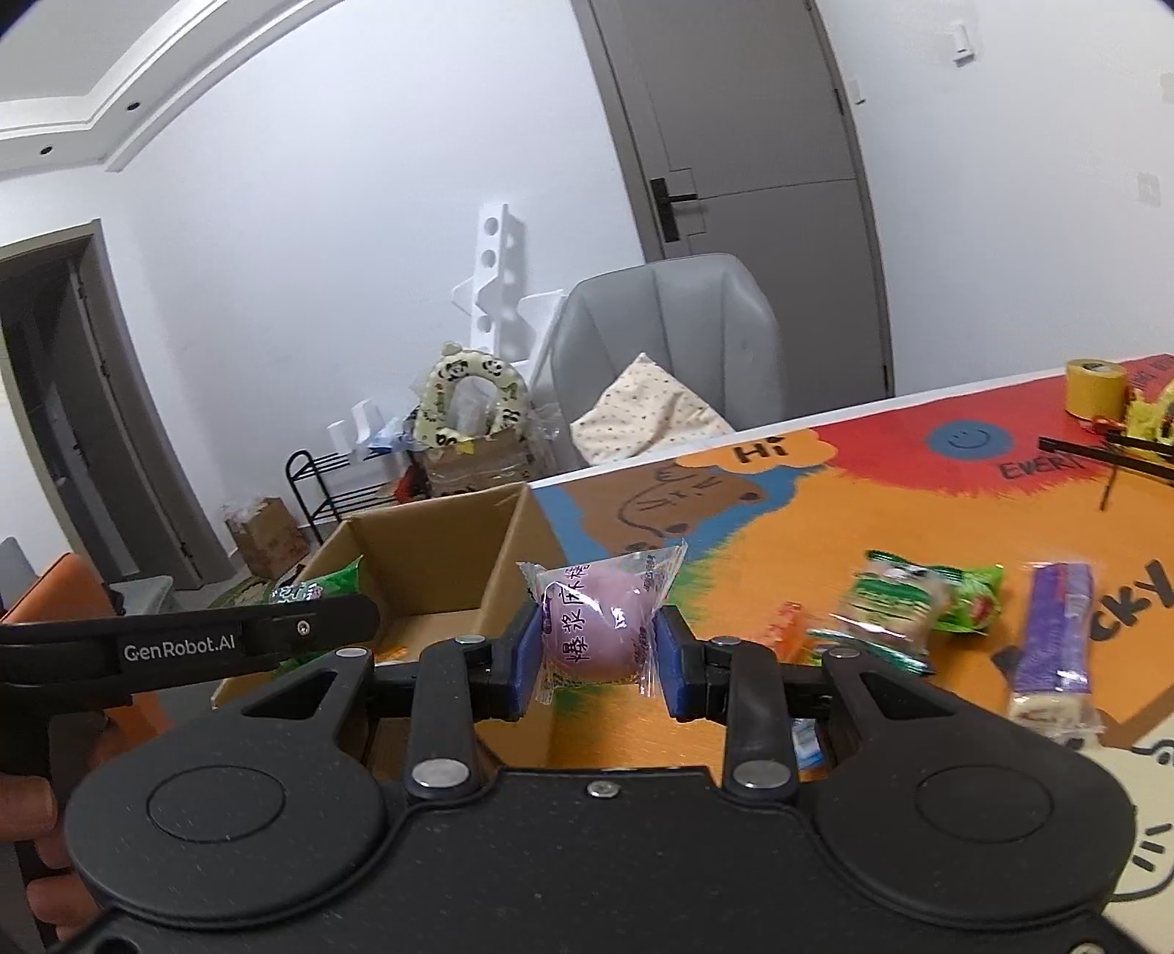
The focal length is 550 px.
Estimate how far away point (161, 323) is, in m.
2.006
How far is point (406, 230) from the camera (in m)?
1.844
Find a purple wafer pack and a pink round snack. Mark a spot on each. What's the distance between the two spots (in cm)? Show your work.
Purple wafer pack: pixel (1054, 664), depth: about 19.6 cm
Pink round snack: pixel (596, 607), depth: about 13.8 cm
Gap across the image: about 23.8 cm
Depth gap = 19.6 - 13.8 = 5.8 cm
Distance = sqrt(gap across the image^2 + depth gap^2) = sqrt(23.8^2 + 5.8^2) = 24.5 cm
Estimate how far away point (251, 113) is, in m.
1.591
